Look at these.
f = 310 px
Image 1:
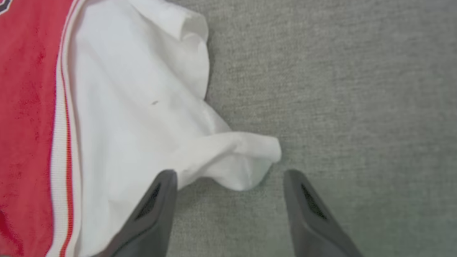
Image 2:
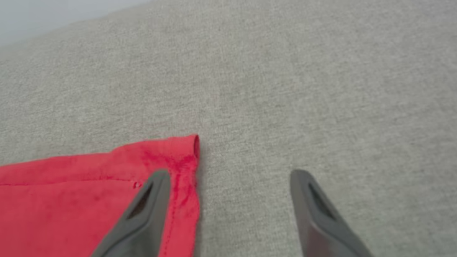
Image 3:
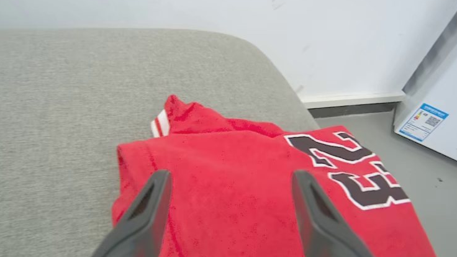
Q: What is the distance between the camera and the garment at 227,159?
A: About 21.8 centimeters
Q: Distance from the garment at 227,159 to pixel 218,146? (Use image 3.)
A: About 1.4 centimeters
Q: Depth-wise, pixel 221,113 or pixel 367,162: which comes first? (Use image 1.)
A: Pixel 367,162
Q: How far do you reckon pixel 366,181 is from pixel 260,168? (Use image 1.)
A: About 4.1 centimeters
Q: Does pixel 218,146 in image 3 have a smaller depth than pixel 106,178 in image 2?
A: No
